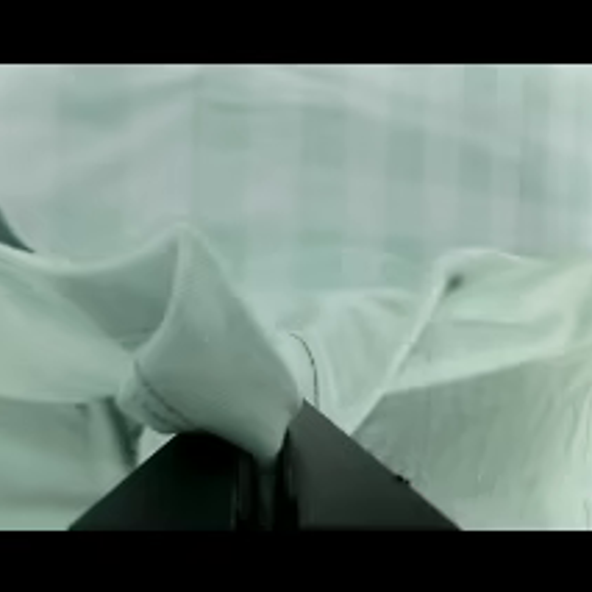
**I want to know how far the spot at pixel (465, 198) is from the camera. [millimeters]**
~517 millimeters

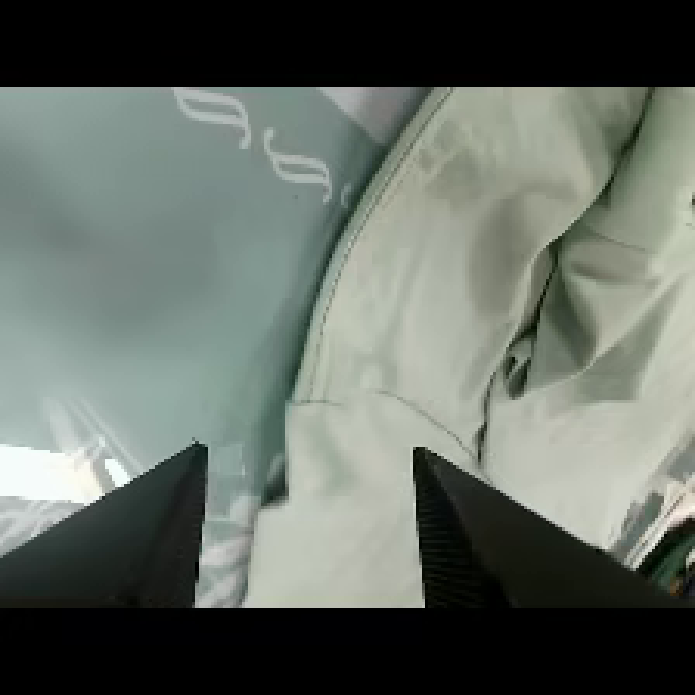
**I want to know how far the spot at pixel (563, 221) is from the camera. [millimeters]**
~315 millimeters

